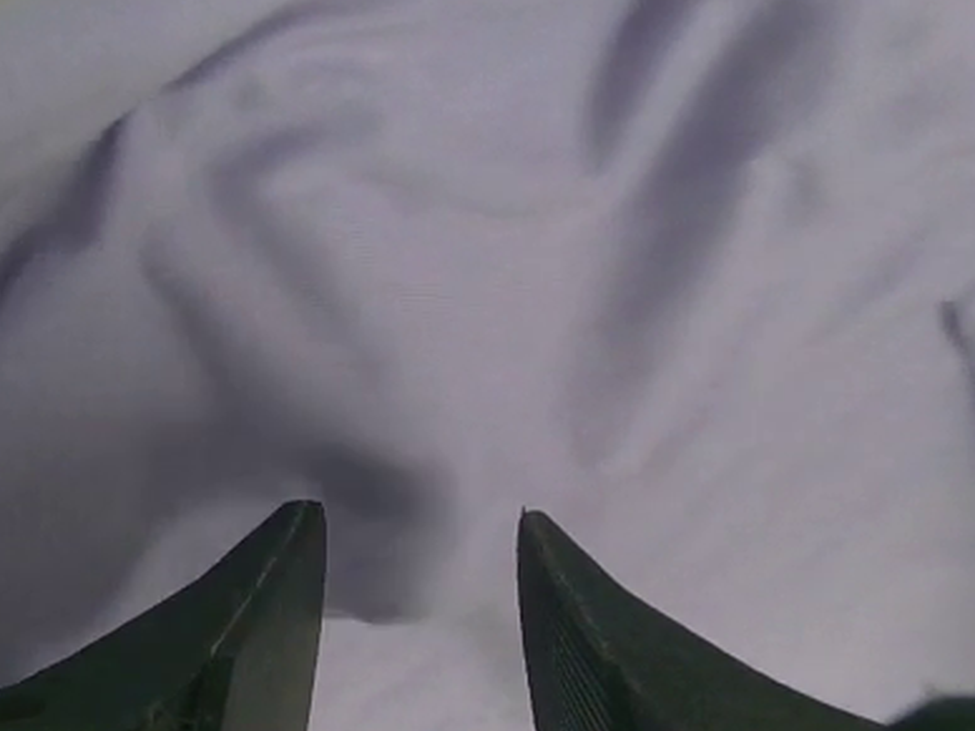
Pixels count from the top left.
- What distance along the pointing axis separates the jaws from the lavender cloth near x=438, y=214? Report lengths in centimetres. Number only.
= 4.3
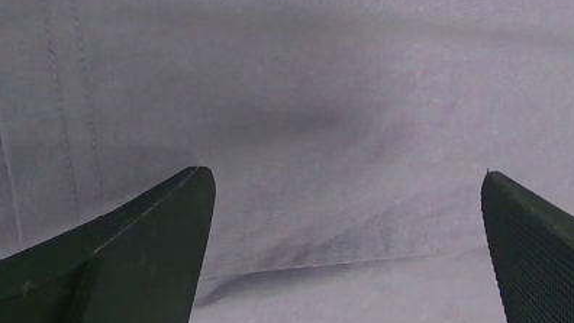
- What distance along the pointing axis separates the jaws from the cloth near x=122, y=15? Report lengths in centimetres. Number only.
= 2.8
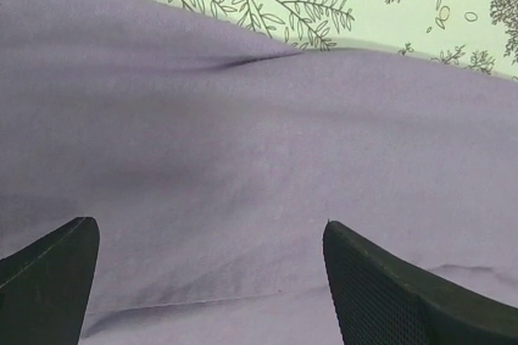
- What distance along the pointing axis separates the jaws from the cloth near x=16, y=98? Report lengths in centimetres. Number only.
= 2.8
